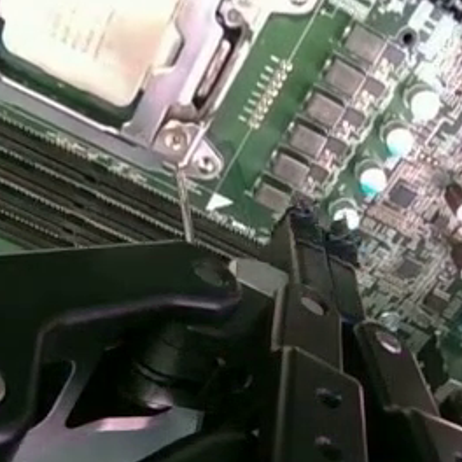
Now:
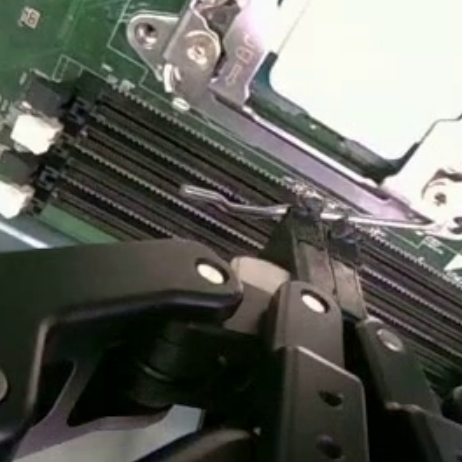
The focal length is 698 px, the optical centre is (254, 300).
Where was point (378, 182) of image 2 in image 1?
[118, 129]
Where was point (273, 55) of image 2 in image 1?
[2, 20]
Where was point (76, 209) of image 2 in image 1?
out of view
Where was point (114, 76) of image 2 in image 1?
out of view
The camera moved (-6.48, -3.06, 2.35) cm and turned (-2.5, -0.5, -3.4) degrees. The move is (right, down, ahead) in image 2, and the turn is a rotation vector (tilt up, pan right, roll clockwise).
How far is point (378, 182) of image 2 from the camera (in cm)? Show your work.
Match in image 1: (118, 129)
Lens distortion: small
Without the rotation = (118, 129) rotated by (2.5, 0.5, 3.4) degrees = (134, 89)
Disparity in x = 134 − 378 = -244 px
Pixels from centre = 134 − 254 = -120 px
Depth = (focal length × move right − pixels from centre × move ahead) / disparity = (698 × (-6.48) − (-120) × 2.35) / (-244) = (-4523.04 − (-282)) / (-244) = -4241.04 / (-244) = 17.4 cm
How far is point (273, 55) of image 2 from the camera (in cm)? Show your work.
Match in image 1: (2, 20)
Lens distortion: small
Without the rotation = (2, 20) rotated by (2.5, 0.5, 3.4) degrees = (22, -30)
Disparity in x = 22 − 273 = -251 px
Pixels from centre = 22 − 254 = -232 px
Depth = (focal length × move right − pixels from centre × move ahead) / disparity = (698 × (-6.48) − (-232) × 2.35) / (-251) = (-4523.04 − (-545.2)) / (-251) = -3977.84 / (-251) = 15.8 cm
